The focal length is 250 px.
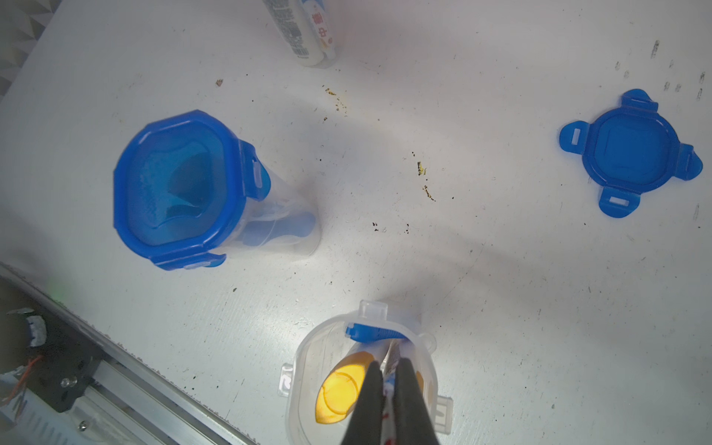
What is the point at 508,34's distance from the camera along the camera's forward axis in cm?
29.6

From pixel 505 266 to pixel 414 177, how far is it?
0.128 m

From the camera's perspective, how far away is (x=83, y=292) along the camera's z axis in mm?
302

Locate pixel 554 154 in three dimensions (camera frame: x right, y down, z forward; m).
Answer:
(0.191, -0.080, 0.268)

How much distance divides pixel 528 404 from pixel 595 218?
0.184m

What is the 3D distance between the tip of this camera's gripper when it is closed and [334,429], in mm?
61

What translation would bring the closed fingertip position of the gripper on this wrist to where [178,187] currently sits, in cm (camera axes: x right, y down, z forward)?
(-11.8, -7.6, 5.1)

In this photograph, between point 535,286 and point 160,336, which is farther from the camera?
point 160,336

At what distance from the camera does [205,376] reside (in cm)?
27.0

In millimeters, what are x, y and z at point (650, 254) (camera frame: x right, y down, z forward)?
(269, 18, 243)

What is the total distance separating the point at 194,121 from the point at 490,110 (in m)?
0.282

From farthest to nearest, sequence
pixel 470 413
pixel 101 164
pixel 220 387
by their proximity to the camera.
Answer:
pixel 101 164 → pixel 220 387 → pixel 470 413

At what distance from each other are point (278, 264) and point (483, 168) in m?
0.249

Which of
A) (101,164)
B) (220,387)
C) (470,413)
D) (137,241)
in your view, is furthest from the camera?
(101,164)

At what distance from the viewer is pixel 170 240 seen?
139 mm

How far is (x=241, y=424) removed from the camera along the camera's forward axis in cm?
25.8

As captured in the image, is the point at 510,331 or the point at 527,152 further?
the point at 527,152

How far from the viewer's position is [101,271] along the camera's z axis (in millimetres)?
304

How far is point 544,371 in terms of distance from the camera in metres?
0.237

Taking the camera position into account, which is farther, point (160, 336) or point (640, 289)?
point (160, 336)

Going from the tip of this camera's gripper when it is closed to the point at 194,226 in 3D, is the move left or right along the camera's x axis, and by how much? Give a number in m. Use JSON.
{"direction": "left", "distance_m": 0.104}

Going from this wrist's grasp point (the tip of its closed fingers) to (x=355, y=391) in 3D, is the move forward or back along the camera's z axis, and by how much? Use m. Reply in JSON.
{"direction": "forward", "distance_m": 0.019}

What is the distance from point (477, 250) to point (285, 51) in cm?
33.4

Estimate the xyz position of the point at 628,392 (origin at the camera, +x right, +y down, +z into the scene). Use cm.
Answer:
(23.1, 13.6, 22.7)

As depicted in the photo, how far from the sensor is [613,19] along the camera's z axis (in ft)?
0.936

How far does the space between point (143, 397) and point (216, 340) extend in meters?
0.099

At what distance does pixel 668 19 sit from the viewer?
27.8 cm
